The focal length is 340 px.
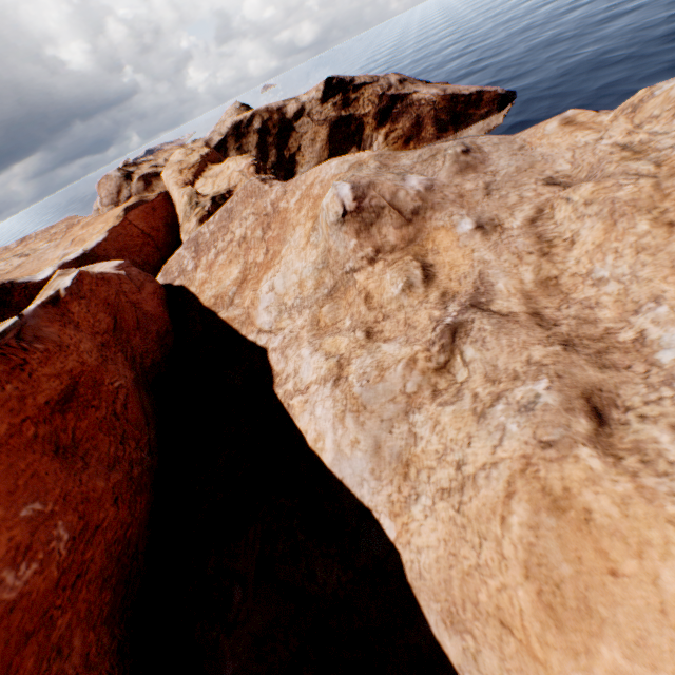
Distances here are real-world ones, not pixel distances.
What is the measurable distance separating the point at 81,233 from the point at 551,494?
3794cm

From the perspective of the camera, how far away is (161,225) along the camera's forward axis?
31.3 meters

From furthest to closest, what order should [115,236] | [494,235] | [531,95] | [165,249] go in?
[531,95] → [165,249] → [115,236] → [494,235]

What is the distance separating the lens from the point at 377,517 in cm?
899

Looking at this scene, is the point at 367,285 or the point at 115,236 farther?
the point at 115,236

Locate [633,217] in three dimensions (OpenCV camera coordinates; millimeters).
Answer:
(8375, -3389, 9555)

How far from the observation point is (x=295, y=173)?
4228 centimetres

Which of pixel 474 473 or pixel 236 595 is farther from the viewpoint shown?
pixel 236 595

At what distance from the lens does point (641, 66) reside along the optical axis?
32.9 metres

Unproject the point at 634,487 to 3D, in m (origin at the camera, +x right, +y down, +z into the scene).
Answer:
(5.38, 2.72, 6.12)

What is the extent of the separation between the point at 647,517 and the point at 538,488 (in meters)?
1.61

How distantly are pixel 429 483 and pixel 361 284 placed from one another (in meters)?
8.05

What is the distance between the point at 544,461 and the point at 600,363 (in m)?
3.05

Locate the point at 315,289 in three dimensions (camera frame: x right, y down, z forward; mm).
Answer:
(-971, -2156, 15164)

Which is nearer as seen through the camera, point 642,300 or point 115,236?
point 642,300

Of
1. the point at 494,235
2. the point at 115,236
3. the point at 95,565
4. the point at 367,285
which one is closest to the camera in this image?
the point at 95,565

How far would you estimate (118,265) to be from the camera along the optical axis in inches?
738

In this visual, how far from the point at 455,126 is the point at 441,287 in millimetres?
36184

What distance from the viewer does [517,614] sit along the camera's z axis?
20.8ft

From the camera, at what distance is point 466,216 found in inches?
503

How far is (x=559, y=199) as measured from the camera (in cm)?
1145

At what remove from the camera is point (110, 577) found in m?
9.01

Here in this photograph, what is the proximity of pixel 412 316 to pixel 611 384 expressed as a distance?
18.9ft
